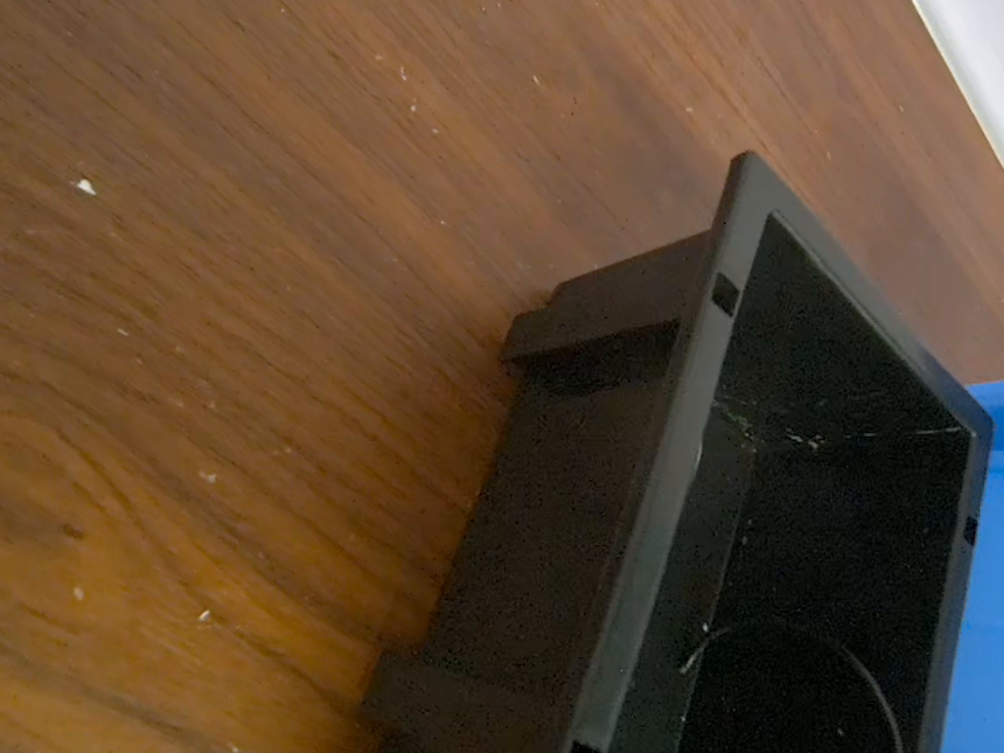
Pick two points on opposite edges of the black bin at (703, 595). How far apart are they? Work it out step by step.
Physical size ≈ 13.2 cm
Edge pixels: (456, 557), (957, 633)
Size in pixels = √((957 − 456)² + (633 − 557)²) = 507 px
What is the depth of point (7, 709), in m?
0.149
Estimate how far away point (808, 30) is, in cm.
34.2
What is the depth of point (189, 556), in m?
0.171
